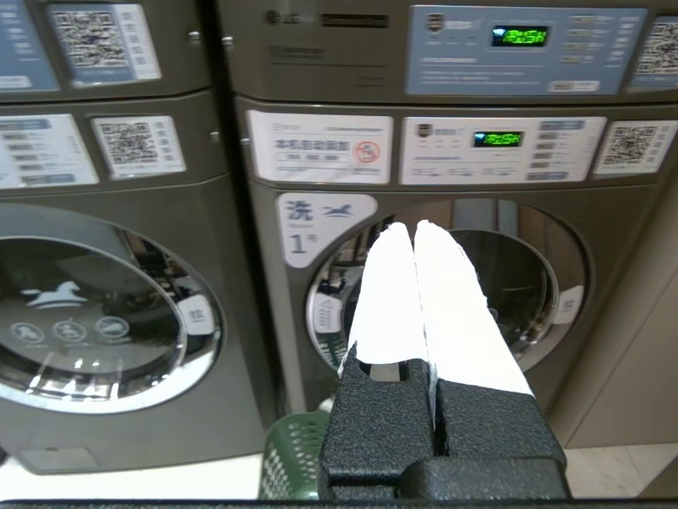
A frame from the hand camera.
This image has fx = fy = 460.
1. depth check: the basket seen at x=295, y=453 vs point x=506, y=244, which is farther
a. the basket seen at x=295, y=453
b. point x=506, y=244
a. the basket seen at x=295, y=453
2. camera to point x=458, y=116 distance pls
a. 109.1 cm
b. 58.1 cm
b. 58.1 cm
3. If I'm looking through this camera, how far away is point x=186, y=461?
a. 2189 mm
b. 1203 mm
b. 1203 mm
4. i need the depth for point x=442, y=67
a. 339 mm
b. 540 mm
b. 540 mm
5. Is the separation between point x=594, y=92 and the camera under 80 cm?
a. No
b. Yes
b. Yes
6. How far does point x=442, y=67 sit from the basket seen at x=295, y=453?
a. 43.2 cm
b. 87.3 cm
b. 87.3 cm
